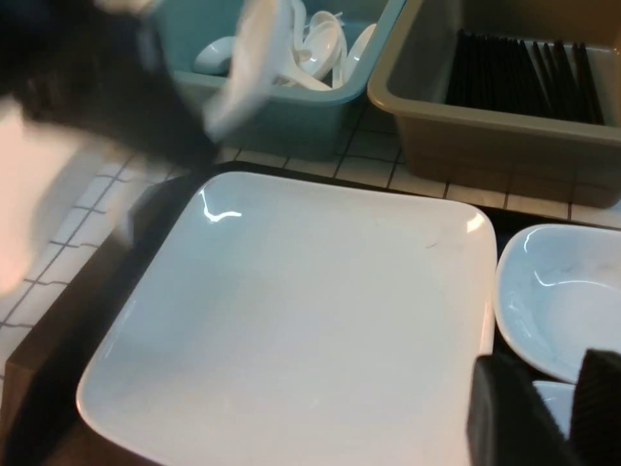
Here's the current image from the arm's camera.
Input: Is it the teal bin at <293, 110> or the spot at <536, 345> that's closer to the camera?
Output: The spot at <536, 345>.
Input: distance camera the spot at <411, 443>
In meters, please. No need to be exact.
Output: About 0.34 meters.
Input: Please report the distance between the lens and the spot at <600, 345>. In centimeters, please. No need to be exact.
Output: About 37 centimeters.
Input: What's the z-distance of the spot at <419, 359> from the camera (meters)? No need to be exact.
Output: About 0.38 meters.
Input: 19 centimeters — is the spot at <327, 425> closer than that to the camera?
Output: No.
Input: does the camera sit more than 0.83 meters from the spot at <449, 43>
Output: No.
